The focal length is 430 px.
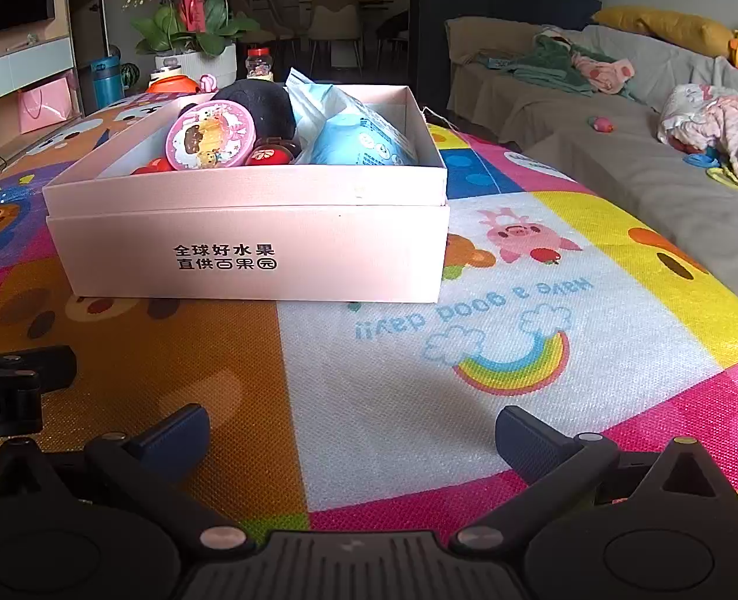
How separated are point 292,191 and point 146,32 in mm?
1289

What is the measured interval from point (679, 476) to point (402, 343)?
0.129m

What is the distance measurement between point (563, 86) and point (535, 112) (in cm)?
28.0

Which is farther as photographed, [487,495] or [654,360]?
[654,360]

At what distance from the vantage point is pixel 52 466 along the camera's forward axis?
0.069 m

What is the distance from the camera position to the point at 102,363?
0.555 ft

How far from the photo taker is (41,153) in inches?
15.60

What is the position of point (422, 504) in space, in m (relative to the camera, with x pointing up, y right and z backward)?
(-0.064, 0.017, -0.127)

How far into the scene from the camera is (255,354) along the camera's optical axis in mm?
180

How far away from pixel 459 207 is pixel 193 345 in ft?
0.629

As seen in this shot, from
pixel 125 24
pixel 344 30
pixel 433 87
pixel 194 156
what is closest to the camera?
pixel 194 156

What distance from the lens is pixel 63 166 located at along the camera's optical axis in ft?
1.205

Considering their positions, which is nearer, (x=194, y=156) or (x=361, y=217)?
(x=361, y=217)

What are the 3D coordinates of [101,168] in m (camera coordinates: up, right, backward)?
(0.081, -0.161, -0.220)

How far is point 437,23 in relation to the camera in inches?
70.04

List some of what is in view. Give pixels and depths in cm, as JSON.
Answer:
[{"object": "round pink tin", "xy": [210, 137], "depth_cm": 23.3}, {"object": "grey sofa", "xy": [639, 168], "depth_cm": 66.8}, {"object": "pale pink cardboard box", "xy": [252, 256], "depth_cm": 18.9}, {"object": "flower pot", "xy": [214, 67], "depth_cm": 105.3}, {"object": "light blue packet", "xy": [364, 139], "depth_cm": 20.4}, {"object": "colourful cartoon mat", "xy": [463, 356], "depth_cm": 17.9}]

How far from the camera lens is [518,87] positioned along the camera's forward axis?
118.9cm

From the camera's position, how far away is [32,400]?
91 mm
